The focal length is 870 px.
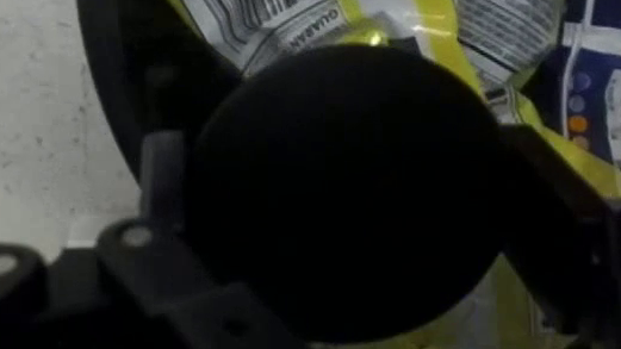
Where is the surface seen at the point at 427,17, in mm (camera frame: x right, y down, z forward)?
(31, -43, 240)

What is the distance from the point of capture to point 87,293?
11.6 centimetres

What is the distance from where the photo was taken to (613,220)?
129 millimetres

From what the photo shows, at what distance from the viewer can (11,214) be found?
0.30 meters

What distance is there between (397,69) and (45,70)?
164 mm

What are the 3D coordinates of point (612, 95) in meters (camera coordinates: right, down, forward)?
(0.082, -0.022, 0.254)

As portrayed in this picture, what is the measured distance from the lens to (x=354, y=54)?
0.15m

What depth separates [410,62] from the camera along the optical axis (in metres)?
0.15

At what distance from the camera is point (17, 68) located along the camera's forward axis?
277mm

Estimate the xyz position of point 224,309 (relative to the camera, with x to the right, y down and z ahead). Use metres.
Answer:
(-0.010, 0.015, 0.099)

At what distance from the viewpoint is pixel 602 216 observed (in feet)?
0.44

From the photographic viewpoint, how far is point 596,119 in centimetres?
25.5

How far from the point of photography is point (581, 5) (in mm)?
250
